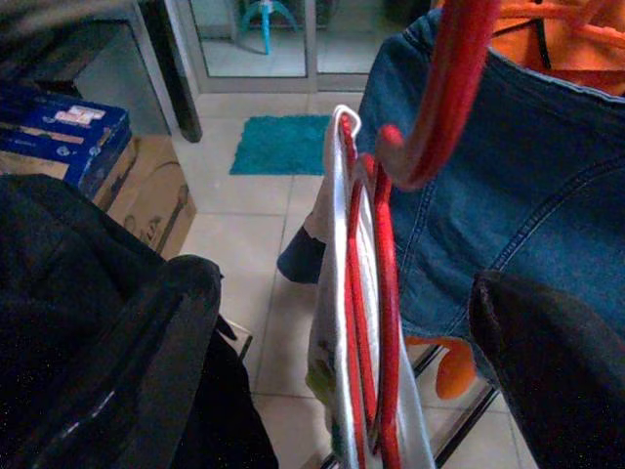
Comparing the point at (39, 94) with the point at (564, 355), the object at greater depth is the point at (39, 94).
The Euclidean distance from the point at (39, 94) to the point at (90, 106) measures 108 millimeters.
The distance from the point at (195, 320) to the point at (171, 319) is 9 millimeters.
